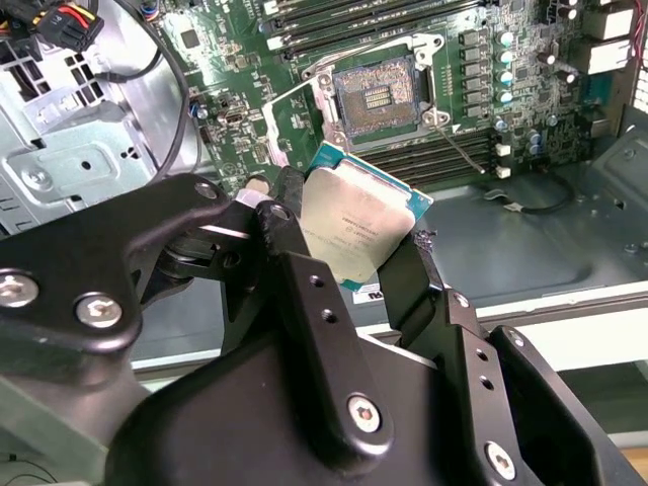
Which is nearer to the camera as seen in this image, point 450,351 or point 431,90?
point 450,351

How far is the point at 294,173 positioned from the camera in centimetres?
14.1

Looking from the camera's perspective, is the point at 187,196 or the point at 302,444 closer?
the point at 302,444

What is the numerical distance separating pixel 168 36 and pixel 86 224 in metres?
0.259

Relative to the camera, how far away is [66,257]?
66 mm

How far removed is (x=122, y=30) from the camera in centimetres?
29.1

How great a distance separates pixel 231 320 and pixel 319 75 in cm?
23.3

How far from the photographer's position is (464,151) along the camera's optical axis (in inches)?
12.76

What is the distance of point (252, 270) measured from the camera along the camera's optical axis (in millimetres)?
108

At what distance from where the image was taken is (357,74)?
291 millimetres

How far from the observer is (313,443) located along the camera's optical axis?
61mm

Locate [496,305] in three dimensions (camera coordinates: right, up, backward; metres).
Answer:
(0.100, -0.037, -0.228)

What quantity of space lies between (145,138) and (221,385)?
326mm

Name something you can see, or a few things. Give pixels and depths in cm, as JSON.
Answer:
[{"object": "thin locking lever", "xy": [466, 156], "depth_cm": 32.6}, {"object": "cpu", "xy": [356, 224], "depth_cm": 14.6}]

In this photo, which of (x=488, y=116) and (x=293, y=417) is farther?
(x=488, y=116)

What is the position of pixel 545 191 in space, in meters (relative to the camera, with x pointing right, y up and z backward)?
(0.174, 0.038, -0.311)

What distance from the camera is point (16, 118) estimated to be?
0.237 meters

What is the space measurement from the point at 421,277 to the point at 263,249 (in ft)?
0.191
